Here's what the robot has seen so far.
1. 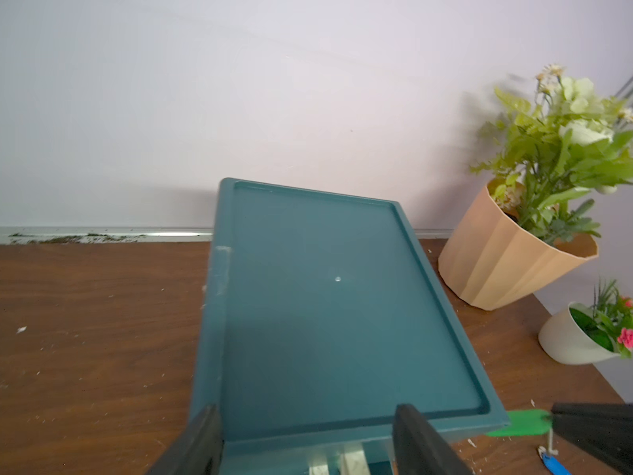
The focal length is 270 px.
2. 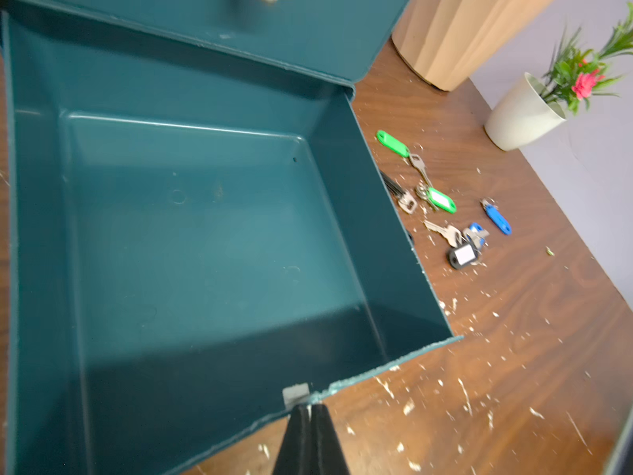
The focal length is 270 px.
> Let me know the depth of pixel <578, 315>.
Pixel <578, 315> has a depth from the camera of 375 mm.
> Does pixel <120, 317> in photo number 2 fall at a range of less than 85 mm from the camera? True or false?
false
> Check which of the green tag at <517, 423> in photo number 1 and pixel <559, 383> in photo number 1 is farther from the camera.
Comparing how far the green tag at <517, 423> in photo number 1 and pixel <559, 383> in photo number 1 are from the camera, the farther is pixel <559, 383> in photo number 1.
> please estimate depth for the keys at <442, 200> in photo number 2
The keys at <442, 200> in photo number 2 sits 339 mm from the camera.
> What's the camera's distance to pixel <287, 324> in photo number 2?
Looking through the camera, pixel <287, 324> in photo number 2 is about 170 mm away.
